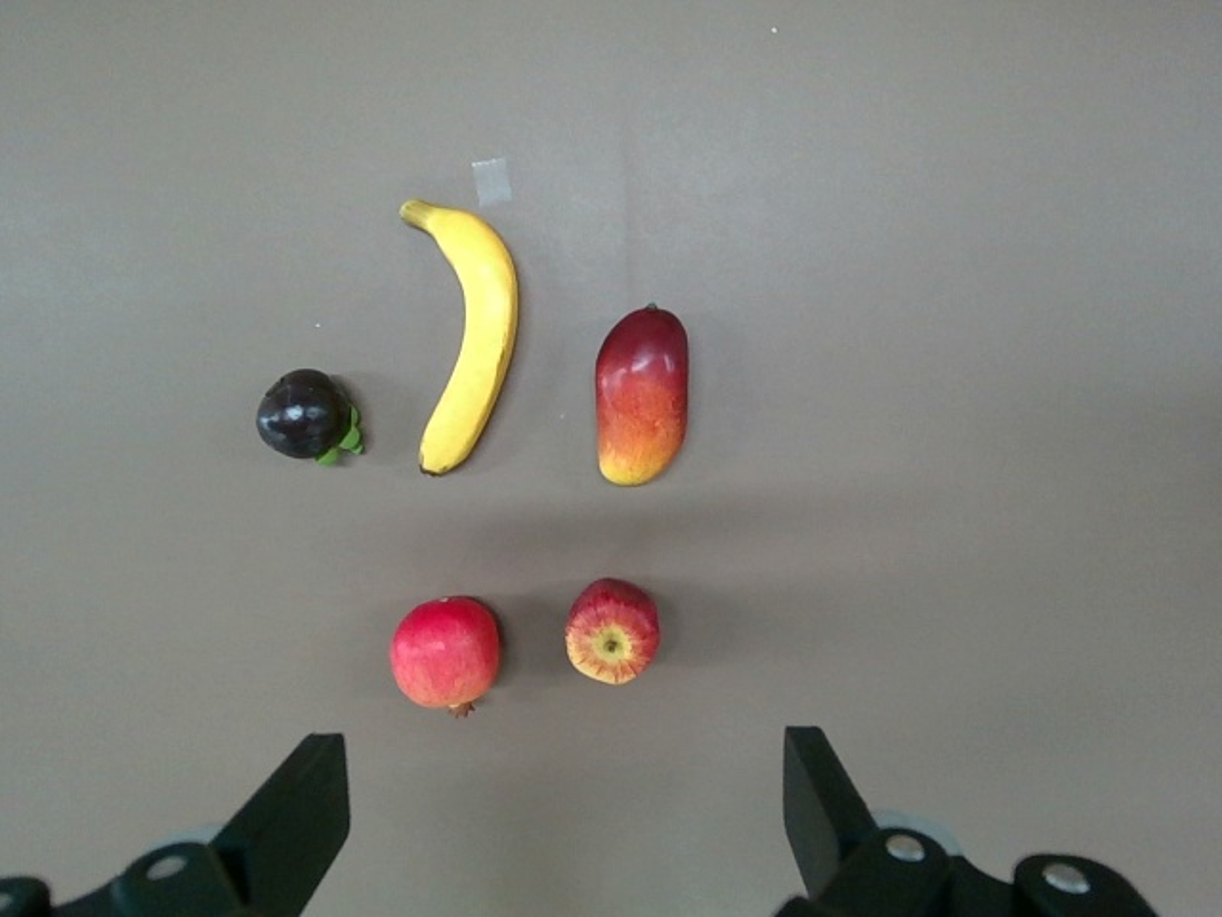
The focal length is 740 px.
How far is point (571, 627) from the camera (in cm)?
51.4
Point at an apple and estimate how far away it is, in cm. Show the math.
Position in the image: (613, 635)
Edges: (612, 579), (612, 682)
Size in pixels = 682 − 579 = 103 px
Real size ≈ 7.2 cm
Depth = focal length × real size / size in pixels = 740 × 7.2 / 103 = 51.7 cm
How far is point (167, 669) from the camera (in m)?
0.591
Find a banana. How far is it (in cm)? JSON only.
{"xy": [468, 243], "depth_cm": 49.8}
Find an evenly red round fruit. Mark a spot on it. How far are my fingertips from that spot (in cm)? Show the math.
Where the fingertips would meet: pixel (570, 746), depth ≈ 16.4 cm
Evenly red round fruit: pixel (447, 640), depth ≈ 51.4 cm
Forward = object depth − fingertip depth = 51.4 − 16.4 = 35.0 cm
Right of the fingertips ≈ -10.7 cm
Down from the fingertips ≈ 5.9 cm
Total distance = √(forward² + right² + down²) = √(35.0² + (-10.7)² + 5.9²) = 37.1 cm
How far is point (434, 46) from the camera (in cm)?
50.3
